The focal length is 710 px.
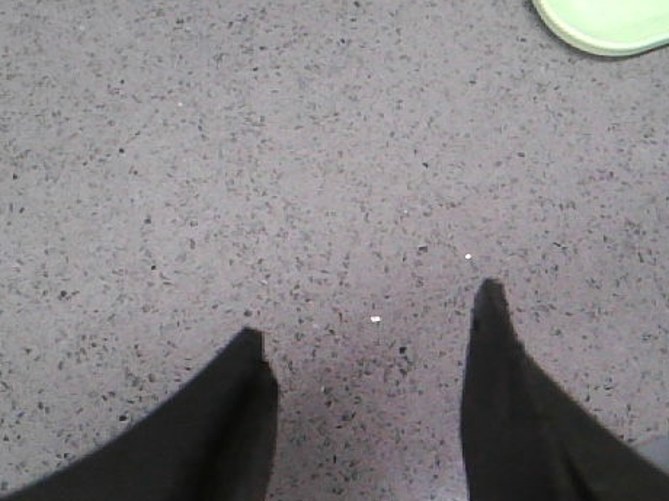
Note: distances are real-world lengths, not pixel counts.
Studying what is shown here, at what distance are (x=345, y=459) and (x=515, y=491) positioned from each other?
168mm

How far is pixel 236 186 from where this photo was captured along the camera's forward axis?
0.293m

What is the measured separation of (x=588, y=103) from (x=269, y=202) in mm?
147

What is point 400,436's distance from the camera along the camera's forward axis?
0.854 ft

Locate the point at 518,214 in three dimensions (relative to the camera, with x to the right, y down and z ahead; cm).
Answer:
(7.6, -1.5, 29.0)

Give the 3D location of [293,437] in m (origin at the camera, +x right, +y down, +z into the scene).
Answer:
(-0.015, 0.067, 0.260)

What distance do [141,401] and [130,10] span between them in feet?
0.561

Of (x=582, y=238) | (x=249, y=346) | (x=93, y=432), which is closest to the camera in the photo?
(x=249, y=346)

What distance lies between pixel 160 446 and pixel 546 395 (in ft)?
0.159

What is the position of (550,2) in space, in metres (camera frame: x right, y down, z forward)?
(0.098, -0.113, 0.316)

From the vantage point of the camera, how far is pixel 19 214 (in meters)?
0.287

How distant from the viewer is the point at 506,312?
11.1 centimetres

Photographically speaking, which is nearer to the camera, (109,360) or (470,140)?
(109,360)

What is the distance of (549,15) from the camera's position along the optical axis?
312mm

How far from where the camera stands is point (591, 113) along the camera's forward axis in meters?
0.307

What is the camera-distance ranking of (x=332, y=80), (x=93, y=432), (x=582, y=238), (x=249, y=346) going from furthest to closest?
1. (x=332, y=80)
2. (x=582, y=238)
3. (x=93, y=432)
4. (x=249, y=346)

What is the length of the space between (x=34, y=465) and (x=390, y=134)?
18.1cm

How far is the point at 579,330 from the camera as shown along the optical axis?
0.274 meters

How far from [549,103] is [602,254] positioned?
0.072 meters

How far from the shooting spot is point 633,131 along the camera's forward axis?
0.304 m

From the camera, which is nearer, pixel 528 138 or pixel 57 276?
pixel 57 276

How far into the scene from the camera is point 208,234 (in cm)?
28.6

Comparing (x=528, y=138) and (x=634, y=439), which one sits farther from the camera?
(x=528, y=138)
